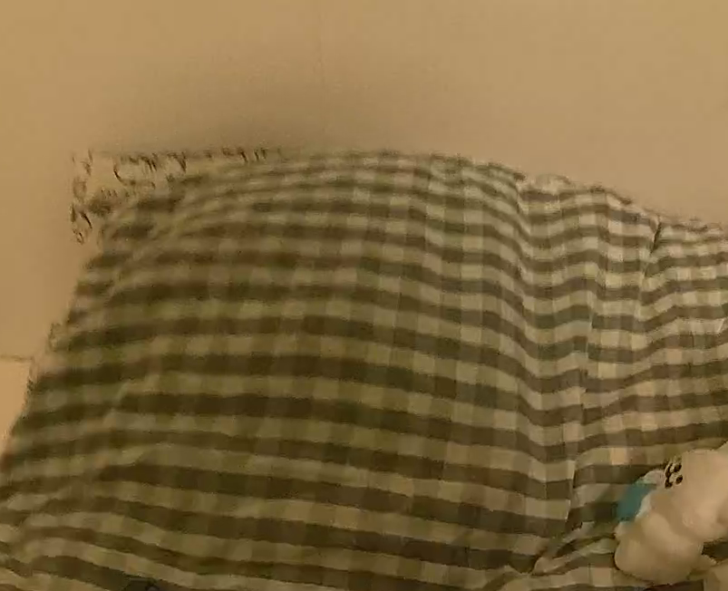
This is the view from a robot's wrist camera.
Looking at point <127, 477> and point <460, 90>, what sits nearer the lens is point <127, 477>.
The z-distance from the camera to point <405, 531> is 209 mm.
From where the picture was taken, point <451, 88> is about 350 mm away.
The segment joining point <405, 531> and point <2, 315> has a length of 496 mm.
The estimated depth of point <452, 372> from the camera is 243 mm.
